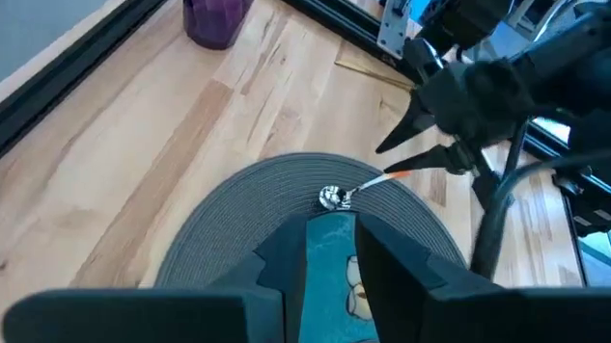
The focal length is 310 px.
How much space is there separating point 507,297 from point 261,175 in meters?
0.304

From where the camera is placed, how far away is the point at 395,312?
7.4 centimetres

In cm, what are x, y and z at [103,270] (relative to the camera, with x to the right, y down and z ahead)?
(-15.7, 7.7, 24.2)

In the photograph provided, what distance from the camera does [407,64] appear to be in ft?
1.705

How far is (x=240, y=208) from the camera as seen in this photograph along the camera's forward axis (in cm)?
30.9

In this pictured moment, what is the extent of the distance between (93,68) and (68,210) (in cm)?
14.8

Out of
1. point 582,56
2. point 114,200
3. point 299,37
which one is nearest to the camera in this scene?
point 582,56

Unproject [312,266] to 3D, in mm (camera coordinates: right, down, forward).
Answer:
(7, 95, 311)

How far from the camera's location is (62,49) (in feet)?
0.978

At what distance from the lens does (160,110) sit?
32.3 cm

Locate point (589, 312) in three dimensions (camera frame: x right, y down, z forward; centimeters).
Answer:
(3.2, 1.6, 3.5)

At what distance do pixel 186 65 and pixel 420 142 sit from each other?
13.36 inches

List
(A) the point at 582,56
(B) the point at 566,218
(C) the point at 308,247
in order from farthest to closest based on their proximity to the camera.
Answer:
(B) the point at 566,218 → (C) the point at 308,247 → (A) the point at 582,56

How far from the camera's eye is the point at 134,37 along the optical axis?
0.349 m

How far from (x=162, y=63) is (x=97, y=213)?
182 millimetres

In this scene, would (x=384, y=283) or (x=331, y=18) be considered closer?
(x=384, y=283)

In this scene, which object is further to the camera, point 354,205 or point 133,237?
point 354,205

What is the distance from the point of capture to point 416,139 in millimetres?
473

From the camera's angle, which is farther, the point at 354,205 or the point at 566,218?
the point at 566,218

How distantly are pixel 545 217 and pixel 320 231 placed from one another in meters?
0.434

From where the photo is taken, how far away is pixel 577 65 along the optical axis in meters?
0.225

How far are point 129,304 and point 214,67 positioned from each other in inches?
14.98

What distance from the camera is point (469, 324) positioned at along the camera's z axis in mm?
47
